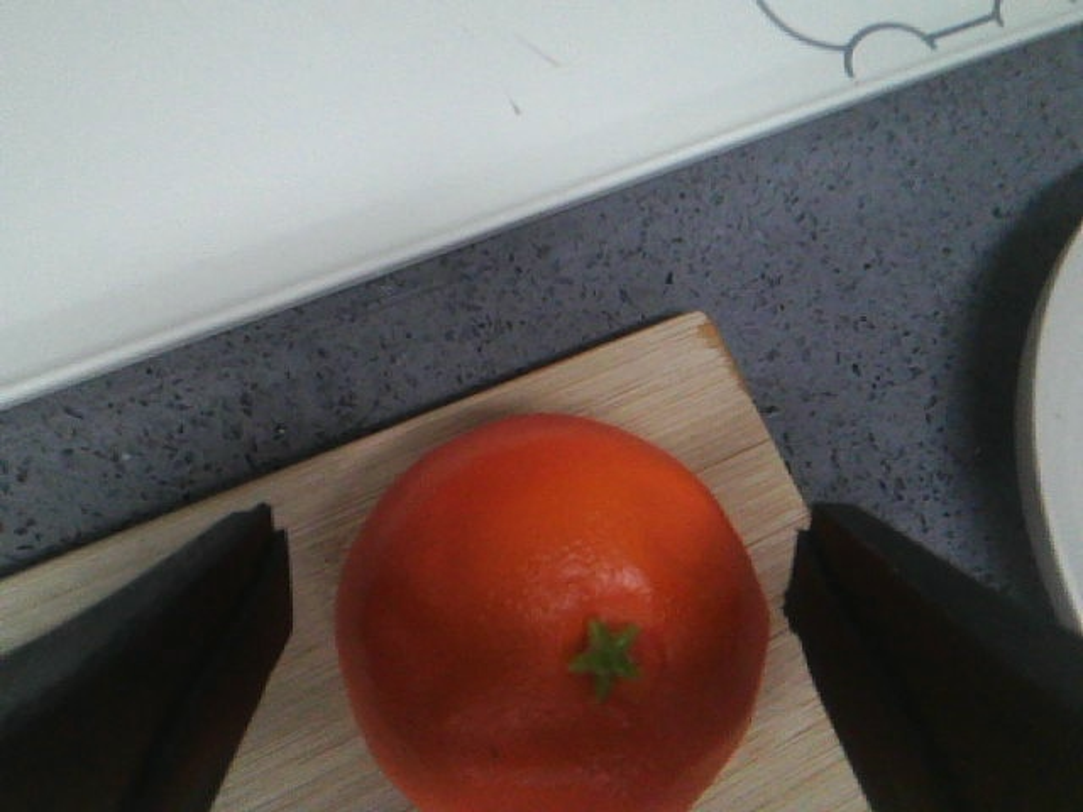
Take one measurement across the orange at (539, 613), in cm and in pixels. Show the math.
Real size: about 6.7 cm
Edges: (337, 613), (765, 613)
Size in pixels = 765 - 337 = 428 px
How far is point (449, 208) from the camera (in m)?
0.201
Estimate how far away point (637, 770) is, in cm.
10.9
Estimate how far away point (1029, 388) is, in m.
0.197
